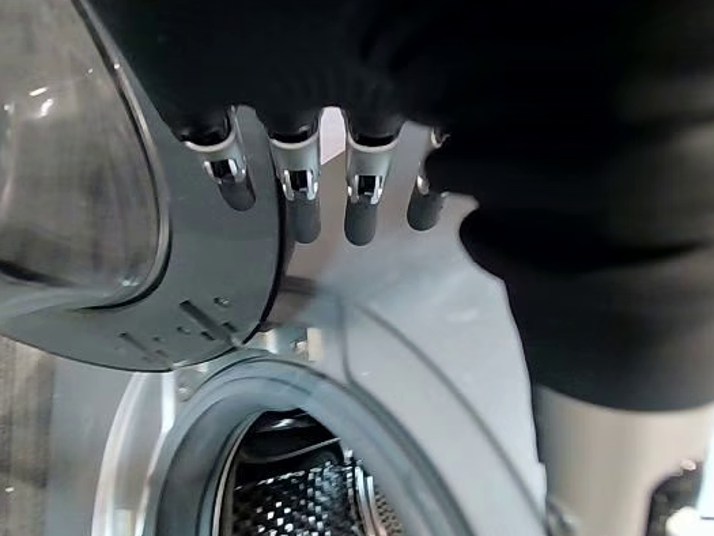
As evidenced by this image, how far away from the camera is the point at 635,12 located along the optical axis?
1.94 inches

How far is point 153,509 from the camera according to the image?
1.292 feet

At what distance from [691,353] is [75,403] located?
0.621 metres

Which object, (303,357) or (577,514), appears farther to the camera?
(303,357)

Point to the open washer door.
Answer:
(189,285)

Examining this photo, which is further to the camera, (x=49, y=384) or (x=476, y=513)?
(x=49, y=384)

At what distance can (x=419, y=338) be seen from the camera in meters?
0.243

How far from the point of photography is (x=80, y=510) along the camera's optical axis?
0.453 m

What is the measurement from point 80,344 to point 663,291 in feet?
1.258

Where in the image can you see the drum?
[303, 528]

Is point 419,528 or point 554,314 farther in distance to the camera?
point 419,528

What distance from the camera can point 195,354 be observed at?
32.8 cm

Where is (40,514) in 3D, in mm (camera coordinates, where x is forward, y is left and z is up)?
(492, 399, -310)

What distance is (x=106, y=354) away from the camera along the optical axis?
33.7cm

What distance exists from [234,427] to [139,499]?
0.129 m

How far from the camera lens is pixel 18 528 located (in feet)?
1.547

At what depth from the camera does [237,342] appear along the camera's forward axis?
30.8 centimetres

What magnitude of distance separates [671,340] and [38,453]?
0.678 metres

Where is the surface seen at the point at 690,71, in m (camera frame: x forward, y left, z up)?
(0.051, -0.037, 0.022)
